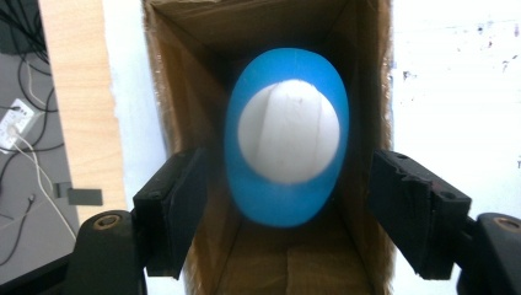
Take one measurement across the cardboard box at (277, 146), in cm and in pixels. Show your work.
Real size: about 8.9 cm
Edges: (169, 148), (388, 145)
Apparent size = sqrt((388 - 169)^2 + (148 - 145)^2) = 219 px
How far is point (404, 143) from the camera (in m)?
0.270
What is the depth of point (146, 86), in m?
0.289
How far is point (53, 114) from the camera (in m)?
1.027
